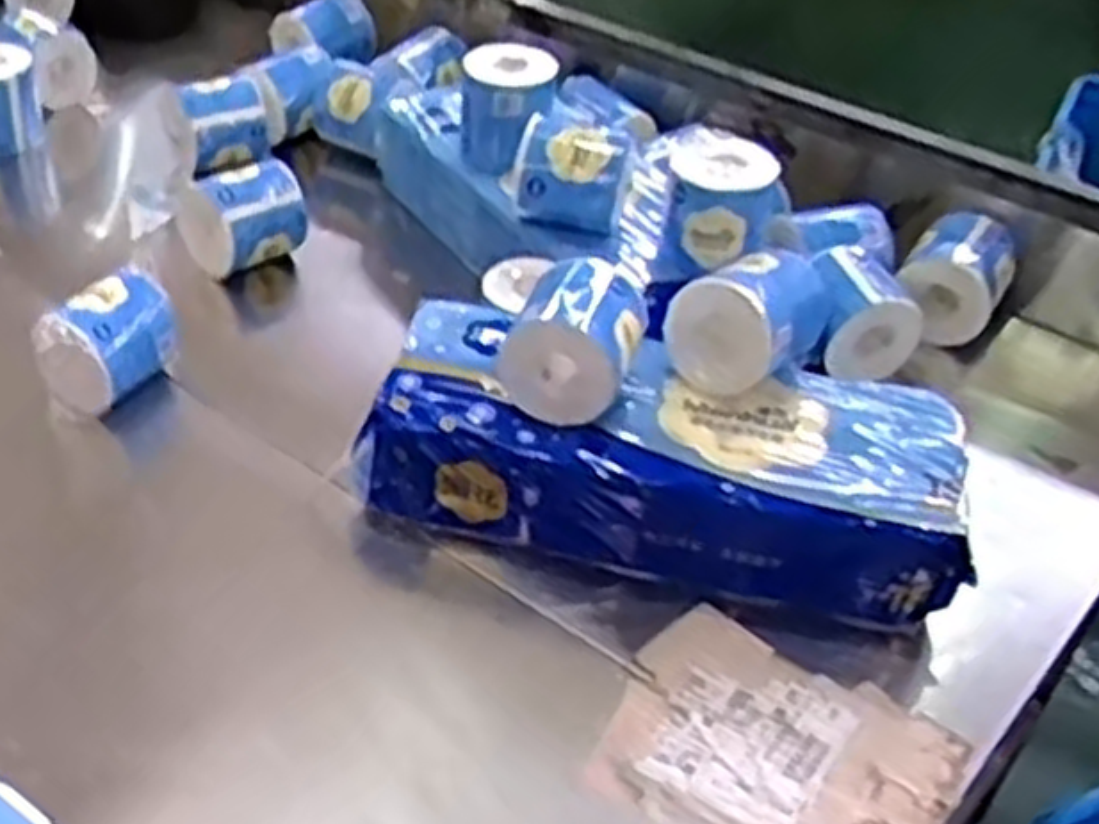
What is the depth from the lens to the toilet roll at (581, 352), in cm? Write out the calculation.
Edges: (612, 262), (533, 419)
Real size across the view ~ 15.6 cm
Size in pixels = sqrt((612 - 533)**2 + (419 - 262)**2) = 176 px
Focal length ~ 1250 px
Distance from the camera = focal length * real size / size in pixels = 1250 * 15.6 / 176 = 110.8 cm
